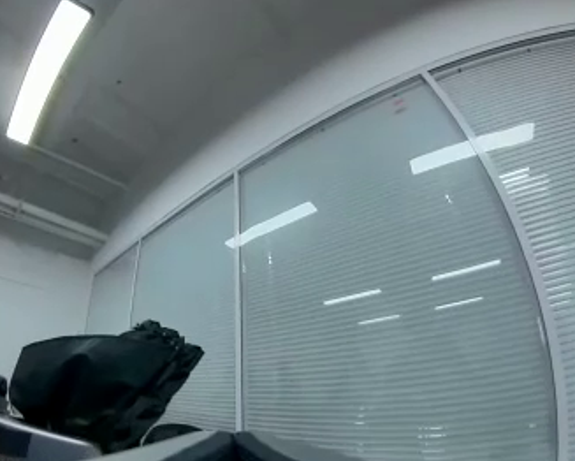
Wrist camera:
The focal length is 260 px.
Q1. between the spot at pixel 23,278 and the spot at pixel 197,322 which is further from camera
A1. the spot at pixel 23,278

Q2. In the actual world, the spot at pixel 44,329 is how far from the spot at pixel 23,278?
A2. 0.60 m

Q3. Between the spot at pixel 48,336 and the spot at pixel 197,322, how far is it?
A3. 2.05 m

